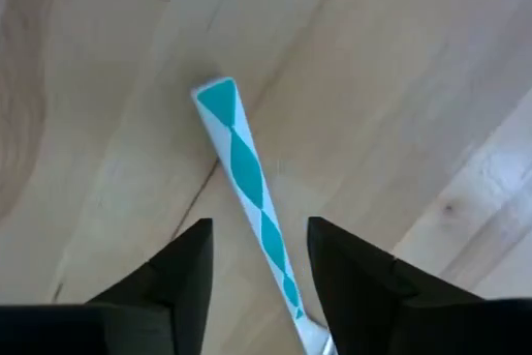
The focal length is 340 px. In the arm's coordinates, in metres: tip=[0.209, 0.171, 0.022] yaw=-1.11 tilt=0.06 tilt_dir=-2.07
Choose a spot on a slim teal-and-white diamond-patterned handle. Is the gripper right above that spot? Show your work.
Slim teal-and-white diamond-patterned handle: pixel (247, 185)
Spot straight below the gripper: (261, 202)
Error right in the picture ≈ -0.006 m
Error up in the picture ≈ 0.008 m
Picture right, in the arm's axes = (cos(yaw), sin(yaw)) = (cos(-1.11), sin(-1.11)) = (0.445, -0.896)
Picture up, in the arm's axes = (-sin(yaw), cos(yaw)) = (0.896, 0.445)
Move = error right × picture right + error up × picture up = -0.006 × (0.445, -0.896) + 0.008 × (0.896, 0.445) = (0.004, 0.009) m
Target = tip + move = (0.209, 0.171) + (0.004, 0.009) = (0.213, 0.180) m
Length of the move = √(0.004² + 0.009²) = 0.010 m
Lined up (within 0.02 m)? 0.010 < 0.02, so yes
